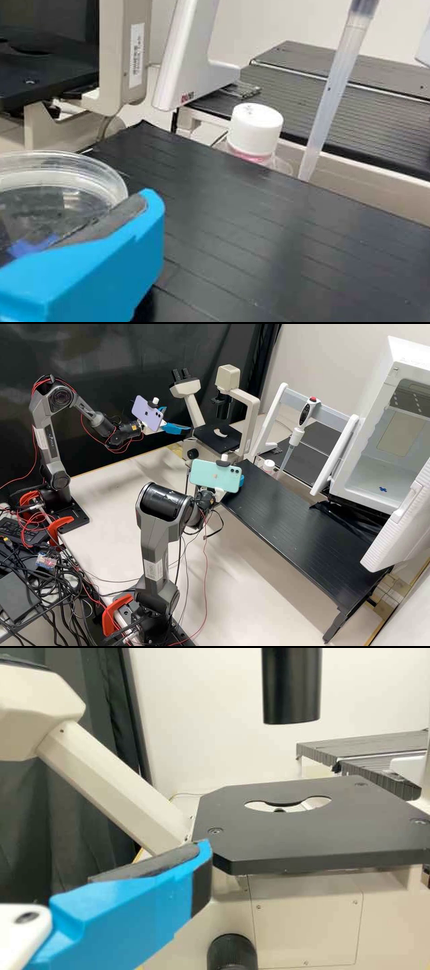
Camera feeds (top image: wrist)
Q1. I'd like to know which is nearer the camera: the spot at pixel x=132, y=28 or the spot at pixel x=193, y=79.
A1. spot at pixel x=132, y=28

Q2. Which one is deeper in the image, the spot at pixel x=87, y=104 or the spot at pixel x=186, y=196?
A2. spot at pixel x=87, y=104

Q3. distance camera the spot at pixel x=191, y=170
(in centimeters) Leave out the unit.
A3. 26.7

Q4. I'd like to know the distance between the spot at pixel x=186, y=196 and the spot at pixel x=191, y=170. (in centimeters) Leave out the unit.
A4. 3.4

Q5. Judging from the image, how far is the spot at pixel x=87, y=104 from the spot at pixel x=193, y=79 in centimeters? Leave out the unit.
A5. 9.8

Q6. what depth is the spot at pixel x=156, y=174 at
(in centimeters) Leave out the unit.
A6. 25.5

Q7. How far is the spot at pixel x=137, y=176 from where the picture was taken in centimeters? Leave out the unit.
A7. 25.0

Q8. In the actual world, the spot at pixel x=132, y=28 is how far from the spot at pixel x=137, y=176 in centimeters? Leave out the unit.
A8. 13.8

